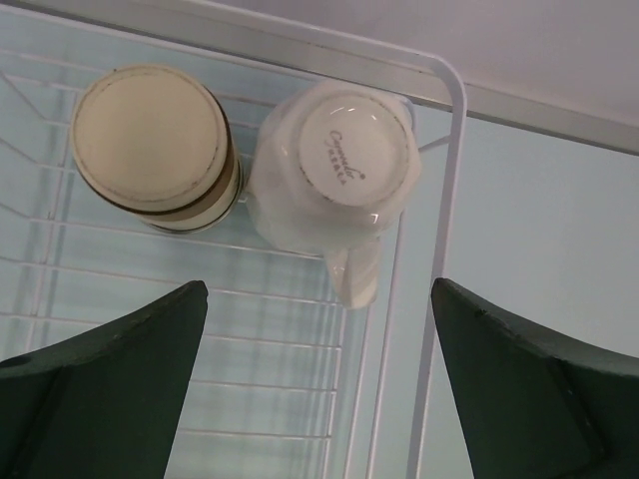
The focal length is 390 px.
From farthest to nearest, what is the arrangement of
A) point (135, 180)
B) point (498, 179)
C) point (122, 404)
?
1. point (498, 179)
2. point (135, 180)
3. point (122, 404)

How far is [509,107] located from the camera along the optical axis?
11.77 inches

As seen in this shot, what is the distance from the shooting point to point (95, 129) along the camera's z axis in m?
0.156

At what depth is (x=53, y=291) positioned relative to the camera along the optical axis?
0.246 m

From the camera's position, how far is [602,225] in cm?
31.1

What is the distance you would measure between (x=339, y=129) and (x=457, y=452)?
0.262m

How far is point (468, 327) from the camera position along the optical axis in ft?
0.370

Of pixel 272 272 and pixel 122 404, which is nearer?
pixel 122 404

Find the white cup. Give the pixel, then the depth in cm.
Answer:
(344, 164), 14.6 cm

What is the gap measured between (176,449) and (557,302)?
29.9cm

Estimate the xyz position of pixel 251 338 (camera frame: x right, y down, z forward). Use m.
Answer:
(-0.048, 0.065, 0.263)

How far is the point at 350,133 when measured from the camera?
0.146m

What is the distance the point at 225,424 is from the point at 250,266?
10.7 centimetres

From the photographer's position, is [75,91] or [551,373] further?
[75,91]

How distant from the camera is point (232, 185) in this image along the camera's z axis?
19.7 cm

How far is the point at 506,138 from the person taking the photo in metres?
0.299

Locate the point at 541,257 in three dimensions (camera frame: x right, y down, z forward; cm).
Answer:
(17.0, 1.2, 30.2)

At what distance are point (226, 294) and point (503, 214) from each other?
214 mm

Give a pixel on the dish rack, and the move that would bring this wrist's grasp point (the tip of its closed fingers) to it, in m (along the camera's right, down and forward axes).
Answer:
(454, 140), offset (0.101, -0.095, 0.143)
